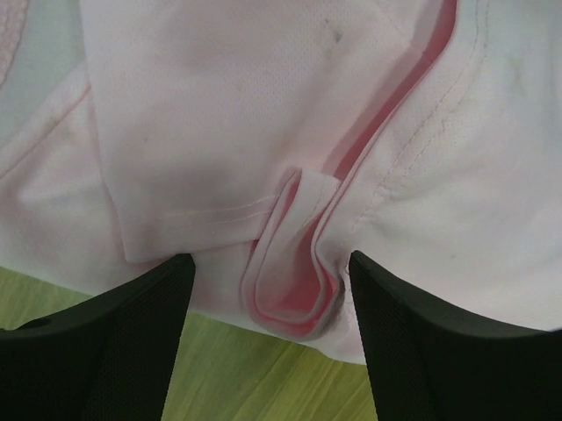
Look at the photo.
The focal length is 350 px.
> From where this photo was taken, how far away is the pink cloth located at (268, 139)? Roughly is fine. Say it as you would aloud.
thirteen centimetres
